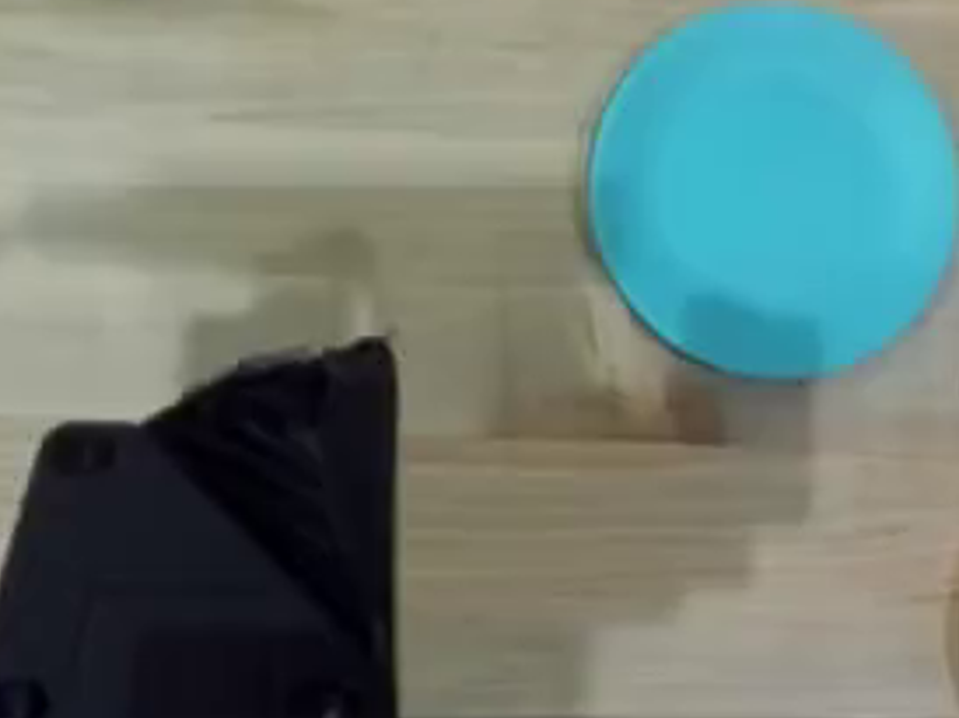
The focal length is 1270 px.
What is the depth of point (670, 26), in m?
0.395
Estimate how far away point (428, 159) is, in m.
0.387
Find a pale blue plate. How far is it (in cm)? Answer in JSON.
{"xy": [775, 155], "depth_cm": 39.0}
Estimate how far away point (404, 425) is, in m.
0.381
